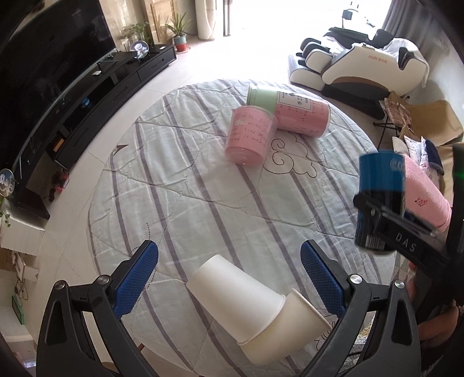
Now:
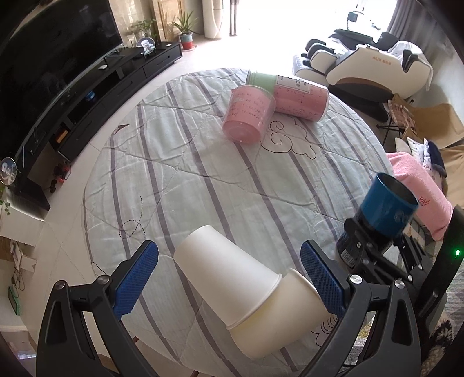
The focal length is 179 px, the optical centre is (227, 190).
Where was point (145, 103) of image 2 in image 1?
[142, 120]
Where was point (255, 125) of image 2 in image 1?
[257, 150]
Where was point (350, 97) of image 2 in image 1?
[346, 95]
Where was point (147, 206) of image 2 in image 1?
[154, 232]
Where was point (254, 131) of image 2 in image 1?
[257, 156]
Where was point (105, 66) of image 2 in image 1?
[99, 72]
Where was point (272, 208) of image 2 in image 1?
[275, 231]
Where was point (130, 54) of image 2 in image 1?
[124, 59]
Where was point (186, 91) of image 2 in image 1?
[184, 108]
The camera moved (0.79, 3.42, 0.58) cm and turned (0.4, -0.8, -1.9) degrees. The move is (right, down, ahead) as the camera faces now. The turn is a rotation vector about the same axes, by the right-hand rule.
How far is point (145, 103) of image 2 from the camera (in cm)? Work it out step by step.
Match in image 1: (142, 120)
Lens distortion: too large to triangulate
Depth ~ 28.7 cm
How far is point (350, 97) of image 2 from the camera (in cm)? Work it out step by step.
Match in image 1: (346, 95)
Lens distortion: too large to triangulate
Depth ~ 120.9 cm
